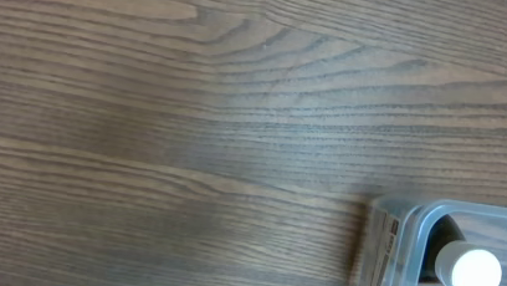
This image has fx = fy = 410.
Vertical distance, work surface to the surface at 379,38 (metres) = 0.000
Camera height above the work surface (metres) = 0.316
